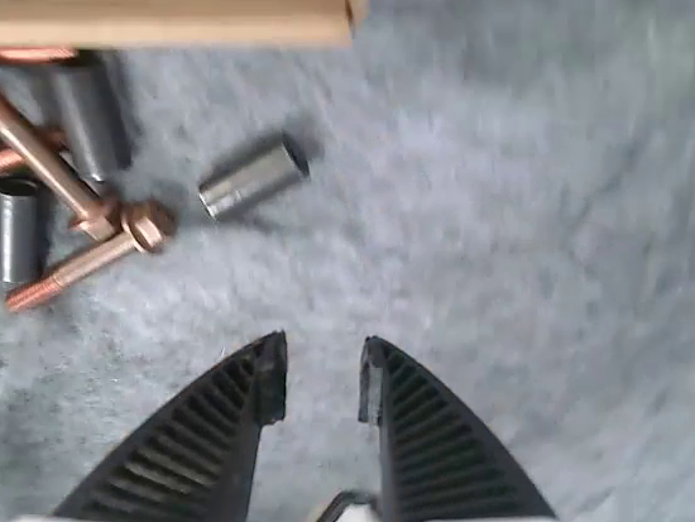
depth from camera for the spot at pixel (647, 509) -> 0.27 m.
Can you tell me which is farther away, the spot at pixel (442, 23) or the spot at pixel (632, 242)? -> The spot at pixel (632, 242).
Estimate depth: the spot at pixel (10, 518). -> 0.27 m.
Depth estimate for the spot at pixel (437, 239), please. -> 0.21 m.
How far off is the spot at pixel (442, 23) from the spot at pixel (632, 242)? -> 0.10 m.
